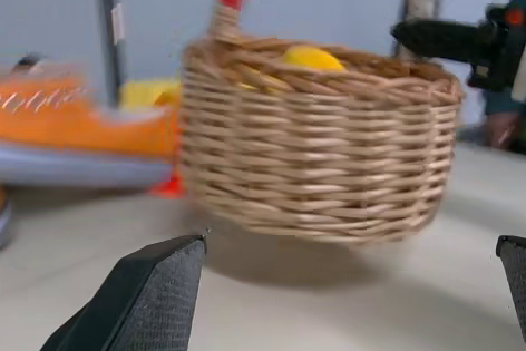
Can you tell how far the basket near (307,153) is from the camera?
0.243m.
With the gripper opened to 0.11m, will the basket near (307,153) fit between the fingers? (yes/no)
No.
